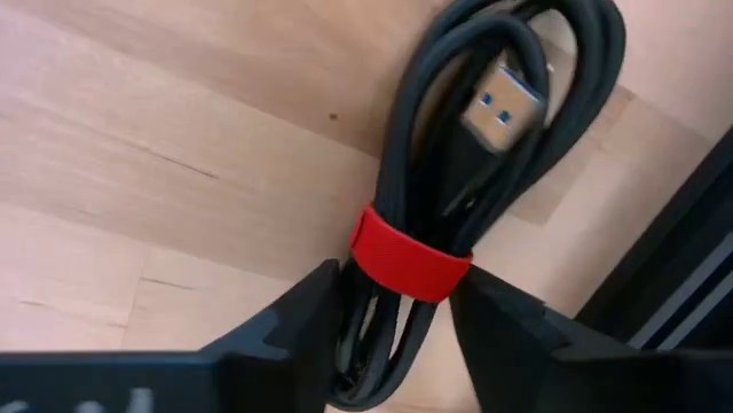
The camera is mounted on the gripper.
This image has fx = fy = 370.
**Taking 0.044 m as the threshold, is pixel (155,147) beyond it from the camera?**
Yes.

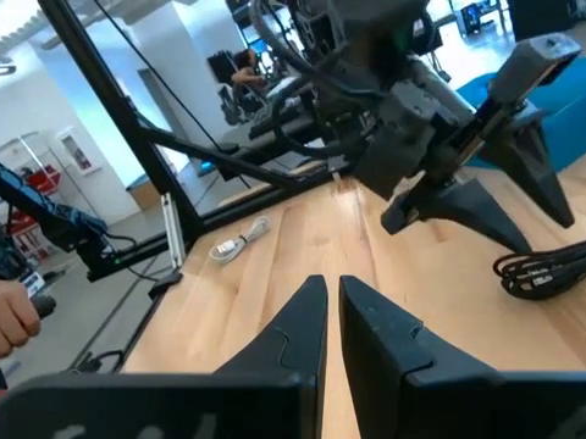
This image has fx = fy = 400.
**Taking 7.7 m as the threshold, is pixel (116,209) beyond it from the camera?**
No.

